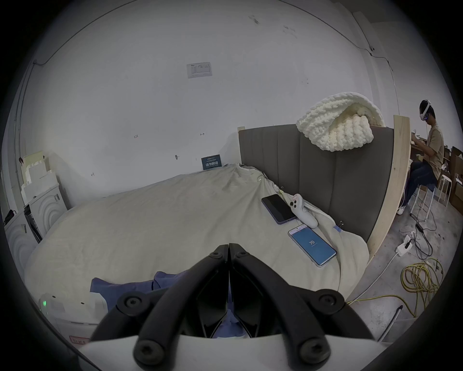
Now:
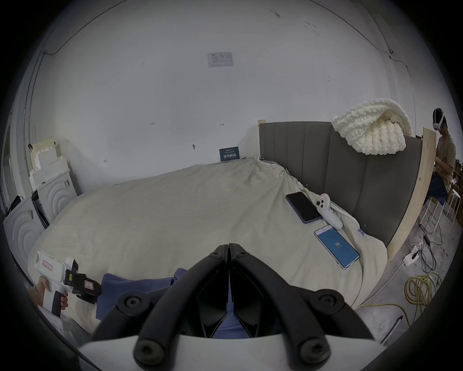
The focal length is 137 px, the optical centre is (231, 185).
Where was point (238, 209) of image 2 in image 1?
[215, 215]
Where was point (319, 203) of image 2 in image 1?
[292, 203]
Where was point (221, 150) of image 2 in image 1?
[203, 159]
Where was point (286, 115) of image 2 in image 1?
[265, 120]
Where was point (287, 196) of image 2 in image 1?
[263, 199]
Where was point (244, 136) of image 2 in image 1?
[225, 144]
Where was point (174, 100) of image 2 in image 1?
[156, 112]
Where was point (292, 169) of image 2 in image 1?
[269, 173]
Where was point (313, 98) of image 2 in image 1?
[292, 102]
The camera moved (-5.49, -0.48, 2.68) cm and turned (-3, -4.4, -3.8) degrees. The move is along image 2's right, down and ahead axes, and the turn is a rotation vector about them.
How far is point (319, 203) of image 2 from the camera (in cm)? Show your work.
Same point in image 1: (292, 203)
Lens distortion: too large to triangulate
Depth by eye ≈ 39.5 cm
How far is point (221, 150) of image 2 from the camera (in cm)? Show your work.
Same point in image 1: (203, 159)
Lens distortion: small
Corrected for the turn = (203, 159) rotated by (3, 4.4, 3.8) degrees = (216, 150)
Disparity in x = 216 - 221 = -5 px, too small to triangulate
Depth by eye ≈ 121.0 cm
